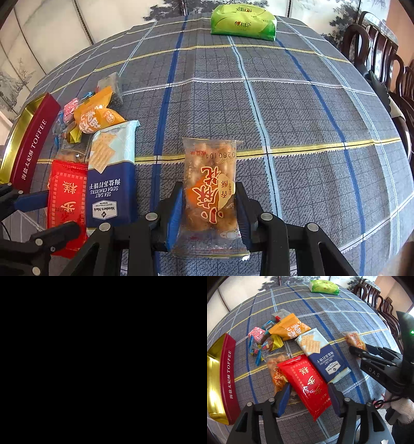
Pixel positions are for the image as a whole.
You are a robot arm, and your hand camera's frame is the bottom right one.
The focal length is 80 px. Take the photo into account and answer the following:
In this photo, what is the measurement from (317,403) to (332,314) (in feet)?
0.788

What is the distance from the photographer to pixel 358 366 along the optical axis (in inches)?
6.35

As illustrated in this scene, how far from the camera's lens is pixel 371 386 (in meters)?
0.150

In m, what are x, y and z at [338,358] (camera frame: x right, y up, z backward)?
(0.054, 0.010, -0.145)

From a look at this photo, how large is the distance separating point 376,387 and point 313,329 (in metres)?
0.216

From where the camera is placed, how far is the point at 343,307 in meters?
0.232

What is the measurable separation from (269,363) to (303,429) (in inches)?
5.76

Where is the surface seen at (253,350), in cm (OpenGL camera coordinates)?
(-11.2, 2.7, -12.7)

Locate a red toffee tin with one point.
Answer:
[229,379]

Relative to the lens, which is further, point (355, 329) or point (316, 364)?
point (355, 329)

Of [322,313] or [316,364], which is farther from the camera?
[322,313]

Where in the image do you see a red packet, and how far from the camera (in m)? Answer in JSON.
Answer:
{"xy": [305, 379], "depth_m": 0.120}

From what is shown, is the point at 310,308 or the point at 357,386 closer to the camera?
the point at 357,386

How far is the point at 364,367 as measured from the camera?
98mm

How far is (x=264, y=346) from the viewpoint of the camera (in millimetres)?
135

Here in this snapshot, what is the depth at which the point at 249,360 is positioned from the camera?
0.145 meters

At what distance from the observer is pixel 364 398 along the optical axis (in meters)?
0.141

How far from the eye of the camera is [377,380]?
78 millimetres

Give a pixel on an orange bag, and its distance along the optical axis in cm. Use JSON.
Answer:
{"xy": [290, 327], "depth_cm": 13.4}

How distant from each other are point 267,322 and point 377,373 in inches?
9.15
